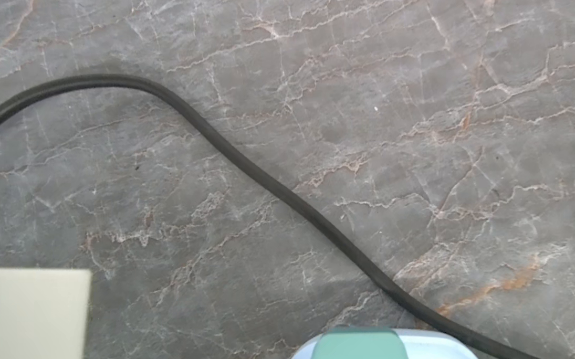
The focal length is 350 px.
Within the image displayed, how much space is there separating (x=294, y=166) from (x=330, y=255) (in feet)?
0.17

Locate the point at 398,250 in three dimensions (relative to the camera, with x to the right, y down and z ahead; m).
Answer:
(0.061, 0.037, 0.185)

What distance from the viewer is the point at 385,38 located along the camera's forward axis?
0.22 m

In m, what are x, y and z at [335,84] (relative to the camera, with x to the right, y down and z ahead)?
(0.030, -0.053, 0.217)

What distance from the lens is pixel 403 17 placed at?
21.8cm

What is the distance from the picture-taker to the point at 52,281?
0.10m

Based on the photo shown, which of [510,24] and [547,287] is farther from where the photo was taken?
[510,24]

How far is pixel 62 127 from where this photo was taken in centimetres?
24.8

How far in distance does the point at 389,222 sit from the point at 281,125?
84 millimetres

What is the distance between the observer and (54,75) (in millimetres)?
259

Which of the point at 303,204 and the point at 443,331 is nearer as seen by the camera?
the point at 443,331

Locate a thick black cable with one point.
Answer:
(249, 163)

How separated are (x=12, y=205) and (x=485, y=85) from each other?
28.6 cm

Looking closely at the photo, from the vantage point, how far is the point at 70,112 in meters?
0.25

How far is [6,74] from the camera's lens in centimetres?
26.6

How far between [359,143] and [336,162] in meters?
0.02

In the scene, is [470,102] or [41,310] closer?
[41,310]

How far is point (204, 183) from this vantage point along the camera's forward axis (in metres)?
0.22
